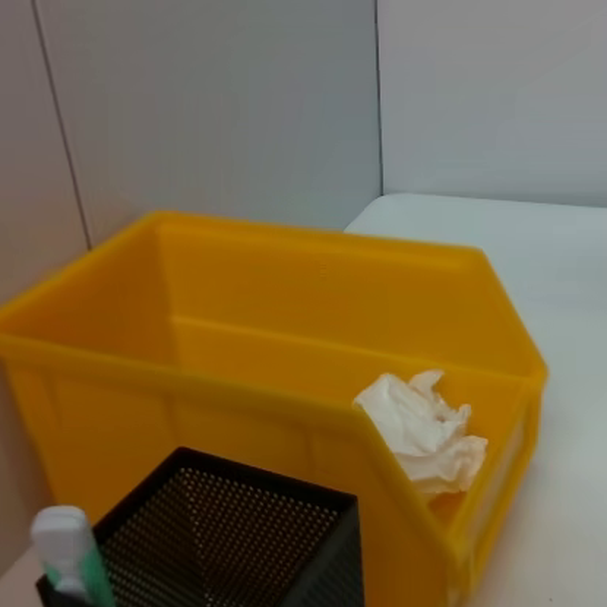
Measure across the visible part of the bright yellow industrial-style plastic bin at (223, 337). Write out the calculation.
True size ≈ 24.0 cm
Edges: (30, 291), (523, 471)
Apparent size = √((523 − 30)² + (471 − 291)²) = 525 px
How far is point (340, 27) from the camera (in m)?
0.679
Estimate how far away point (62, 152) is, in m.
0.415
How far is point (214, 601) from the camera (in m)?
0.345
